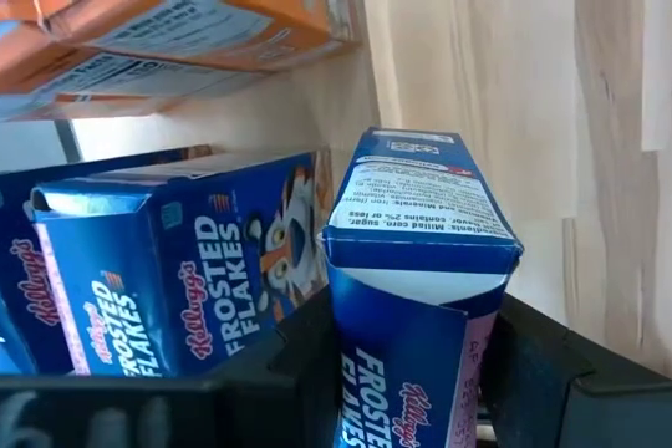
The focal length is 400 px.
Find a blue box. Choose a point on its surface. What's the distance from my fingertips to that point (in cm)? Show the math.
Where the fingertips would meet: at (413, 297), depth ~ 11.0 cm
Blue box: at (181, 250), depth ~ 11.8 cm
Ahead = object depth - fingertip depth = 11.8 - 11.0 = 0.8 cm
Right of the fingertips ~ -6.7 cm
Down from the fingertips ~ -1.2 cm
Total distance = sqrt(ahead**2 + right**2 + down**2) = sqrt(0.8**2 + (-6.7)**2 + (-1.2)**2) = 6.9 cm
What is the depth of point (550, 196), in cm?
32.5
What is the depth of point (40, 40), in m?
0.10
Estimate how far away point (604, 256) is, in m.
0.33
